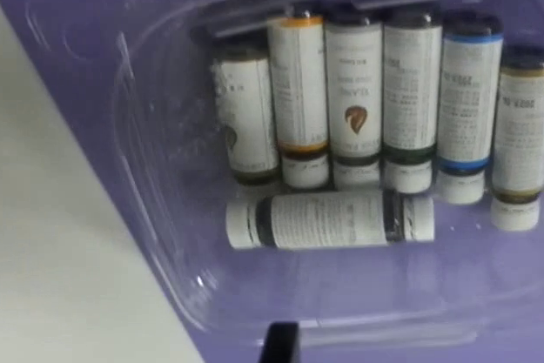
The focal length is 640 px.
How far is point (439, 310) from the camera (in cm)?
35.9
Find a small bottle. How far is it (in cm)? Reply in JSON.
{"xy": [337, 218], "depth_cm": 28.9}
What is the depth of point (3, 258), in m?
0.367
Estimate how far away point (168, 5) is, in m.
0.281
